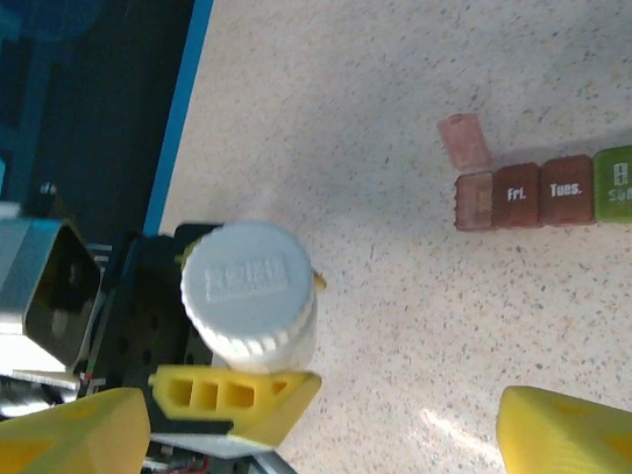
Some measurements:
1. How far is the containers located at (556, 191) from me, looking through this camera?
About 26.4 cm
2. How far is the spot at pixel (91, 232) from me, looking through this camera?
About 70.4 cm
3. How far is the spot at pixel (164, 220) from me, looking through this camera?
About 67.9 cm
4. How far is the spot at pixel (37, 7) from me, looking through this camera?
About 58.7 cm
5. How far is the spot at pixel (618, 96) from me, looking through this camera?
About 26.8 cm
